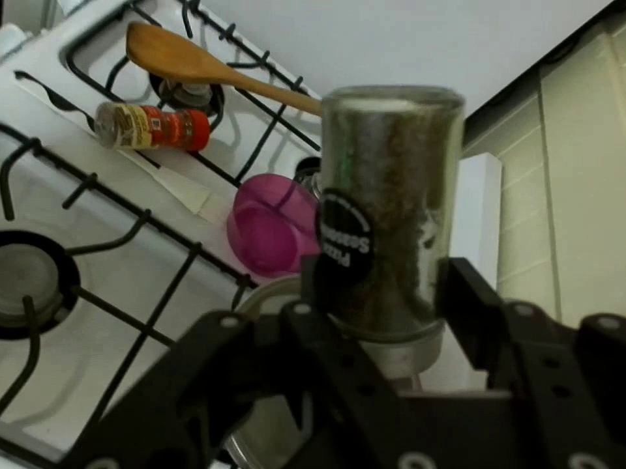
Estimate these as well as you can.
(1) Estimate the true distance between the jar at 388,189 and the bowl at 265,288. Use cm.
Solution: 25.9 cm.
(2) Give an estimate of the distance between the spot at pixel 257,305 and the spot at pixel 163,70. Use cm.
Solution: 30.4 cm.
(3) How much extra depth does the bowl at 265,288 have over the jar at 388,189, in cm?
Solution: 24.6 cm.
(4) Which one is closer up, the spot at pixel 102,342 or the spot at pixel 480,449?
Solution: The spot at pixel 480,449.
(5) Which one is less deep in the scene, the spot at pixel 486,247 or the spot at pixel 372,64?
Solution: The spot at pixel 486,247.
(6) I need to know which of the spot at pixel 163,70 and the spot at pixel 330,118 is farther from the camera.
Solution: The spot at pixel 163,70.
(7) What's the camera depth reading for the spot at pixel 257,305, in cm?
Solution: 37.5 cm.
